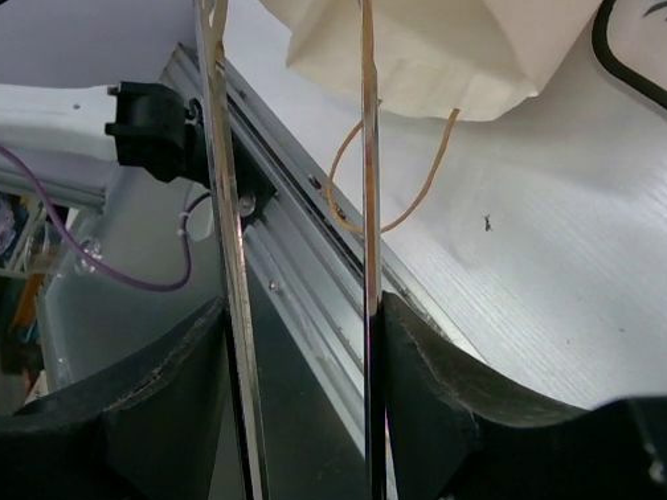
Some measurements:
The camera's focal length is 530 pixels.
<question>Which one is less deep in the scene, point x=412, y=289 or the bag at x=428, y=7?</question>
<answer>bag at x=428, y=7</answer>
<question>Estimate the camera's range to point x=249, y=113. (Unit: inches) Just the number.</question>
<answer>24.6</answer>
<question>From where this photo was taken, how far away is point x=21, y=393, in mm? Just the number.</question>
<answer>2273</answer>
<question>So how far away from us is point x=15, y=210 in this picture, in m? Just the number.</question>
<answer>1.976</answer>
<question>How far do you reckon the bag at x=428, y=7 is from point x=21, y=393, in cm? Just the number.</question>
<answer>254.0</answer>
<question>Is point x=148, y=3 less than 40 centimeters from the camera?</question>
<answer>no</answer>
